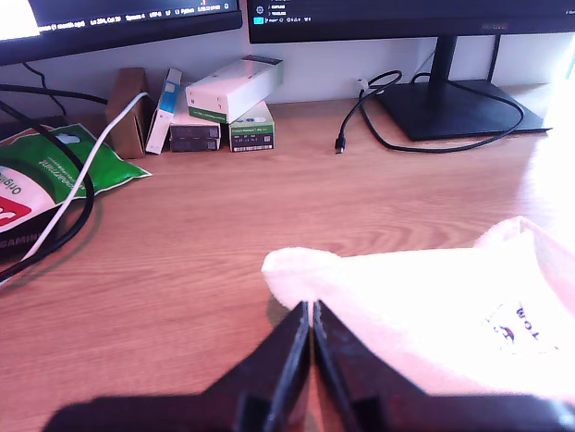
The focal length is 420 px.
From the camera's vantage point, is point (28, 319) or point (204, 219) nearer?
point (28, 319)

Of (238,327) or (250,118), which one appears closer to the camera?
(238,327)

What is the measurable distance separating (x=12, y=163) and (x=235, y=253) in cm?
23.3

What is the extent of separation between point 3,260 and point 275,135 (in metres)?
0.306

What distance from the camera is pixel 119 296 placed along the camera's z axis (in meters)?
0.290

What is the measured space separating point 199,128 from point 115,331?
25.1cm

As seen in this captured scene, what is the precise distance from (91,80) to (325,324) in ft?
1.761

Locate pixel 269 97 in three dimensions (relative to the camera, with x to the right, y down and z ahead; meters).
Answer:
(-0.025, -0.167, 0.595)

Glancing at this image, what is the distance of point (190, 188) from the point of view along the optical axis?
1.334ft

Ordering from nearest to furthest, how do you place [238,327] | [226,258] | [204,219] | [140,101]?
[238,327], [226,258], [204,219], [140,101]

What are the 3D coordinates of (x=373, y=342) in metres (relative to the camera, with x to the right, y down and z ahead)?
(0.044, 0.065, 0.213)

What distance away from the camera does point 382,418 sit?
5.4 cm

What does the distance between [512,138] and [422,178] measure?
6.44 inches

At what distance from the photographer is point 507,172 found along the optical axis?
0.432m

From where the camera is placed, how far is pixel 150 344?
258mm

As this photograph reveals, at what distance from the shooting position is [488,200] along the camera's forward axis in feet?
1.275

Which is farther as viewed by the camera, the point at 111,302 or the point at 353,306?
the point at 111,302

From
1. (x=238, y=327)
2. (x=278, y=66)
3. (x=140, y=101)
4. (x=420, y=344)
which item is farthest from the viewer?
(x=278, y=66)

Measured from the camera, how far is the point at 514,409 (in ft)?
0.175

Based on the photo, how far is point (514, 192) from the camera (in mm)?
399

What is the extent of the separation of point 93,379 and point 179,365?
0.154ft

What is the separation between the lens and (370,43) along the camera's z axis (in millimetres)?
583

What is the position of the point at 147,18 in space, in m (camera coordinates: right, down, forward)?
(-0.123, -0.174, 0.377)
